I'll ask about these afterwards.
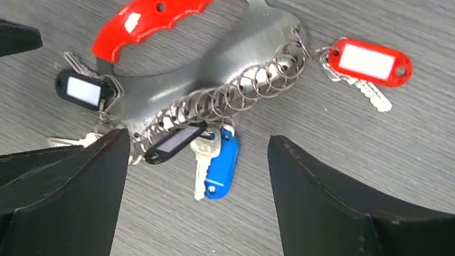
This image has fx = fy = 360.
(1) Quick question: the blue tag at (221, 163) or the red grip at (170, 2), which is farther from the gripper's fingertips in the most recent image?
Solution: red grip
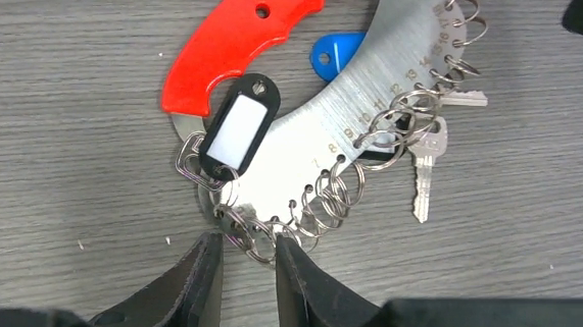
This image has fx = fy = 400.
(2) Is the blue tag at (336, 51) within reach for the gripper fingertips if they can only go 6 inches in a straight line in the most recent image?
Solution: yes
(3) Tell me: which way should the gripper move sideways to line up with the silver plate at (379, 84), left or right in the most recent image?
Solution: right
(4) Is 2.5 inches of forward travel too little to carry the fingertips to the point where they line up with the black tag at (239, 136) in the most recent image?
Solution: no
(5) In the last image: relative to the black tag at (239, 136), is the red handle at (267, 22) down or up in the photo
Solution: up
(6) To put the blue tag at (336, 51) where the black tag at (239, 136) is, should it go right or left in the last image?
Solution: left
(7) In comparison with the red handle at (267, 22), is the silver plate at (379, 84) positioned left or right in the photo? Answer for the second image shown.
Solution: right
